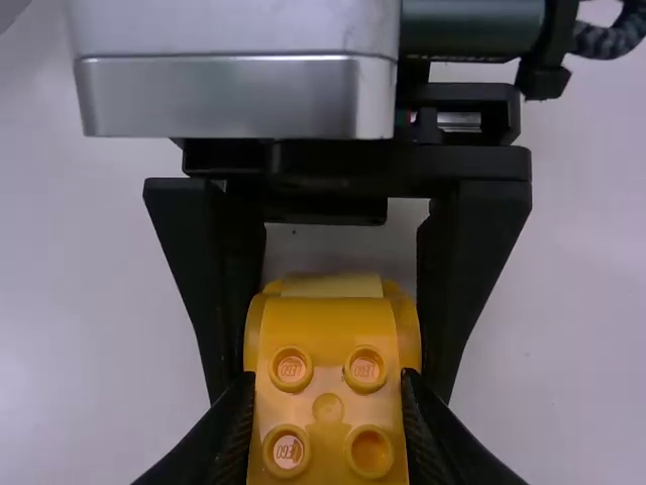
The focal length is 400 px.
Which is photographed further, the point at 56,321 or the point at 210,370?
the point at 56,321

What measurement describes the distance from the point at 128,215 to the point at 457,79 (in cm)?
20.0

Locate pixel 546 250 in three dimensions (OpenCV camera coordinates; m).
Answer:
(0.099, 0.001, 0.176)

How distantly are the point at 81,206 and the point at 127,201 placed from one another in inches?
0.91

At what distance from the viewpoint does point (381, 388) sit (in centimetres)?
8.3

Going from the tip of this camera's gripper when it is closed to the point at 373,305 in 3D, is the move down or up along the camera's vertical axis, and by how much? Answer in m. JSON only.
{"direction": "up", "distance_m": 0.021}

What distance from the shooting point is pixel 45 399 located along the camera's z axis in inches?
5.70

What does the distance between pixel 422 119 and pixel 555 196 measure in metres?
0.126

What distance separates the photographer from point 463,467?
55mm

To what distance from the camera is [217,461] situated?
0.209ft

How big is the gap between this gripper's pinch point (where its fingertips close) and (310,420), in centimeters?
1.5

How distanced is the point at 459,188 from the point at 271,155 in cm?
4.8

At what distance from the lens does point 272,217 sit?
148 mm

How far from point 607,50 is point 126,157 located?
215mm

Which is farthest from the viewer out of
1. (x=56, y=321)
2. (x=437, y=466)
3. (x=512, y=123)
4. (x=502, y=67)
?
(x=502, y=67)

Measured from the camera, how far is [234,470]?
77 mm

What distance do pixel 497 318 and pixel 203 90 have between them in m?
0.146

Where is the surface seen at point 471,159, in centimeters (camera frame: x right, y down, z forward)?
(3.6, -2.1, 9.5)

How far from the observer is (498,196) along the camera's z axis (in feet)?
0.312

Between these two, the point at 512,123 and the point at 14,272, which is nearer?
the point at 512,123

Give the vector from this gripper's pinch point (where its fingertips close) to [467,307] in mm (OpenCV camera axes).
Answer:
(37, -19, 10)

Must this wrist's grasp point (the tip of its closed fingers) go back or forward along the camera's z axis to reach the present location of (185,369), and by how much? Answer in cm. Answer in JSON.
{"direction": "forward", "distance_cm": 5.5}

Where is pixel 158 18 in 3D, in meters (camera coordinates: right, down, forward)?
(-0.020, -0.028, 0.048)

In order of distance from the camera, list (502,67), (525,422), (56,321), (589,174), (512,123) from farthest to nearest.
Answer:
1. (502,67)
2. (589,174)
3. (56,321)
4. (525,422)
5. (512,123)

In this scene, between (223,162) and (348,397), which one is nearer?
(348,397)

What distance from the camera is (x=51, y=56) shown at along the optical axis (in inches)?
10.68

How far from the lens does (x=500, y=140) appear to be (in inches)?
4.25
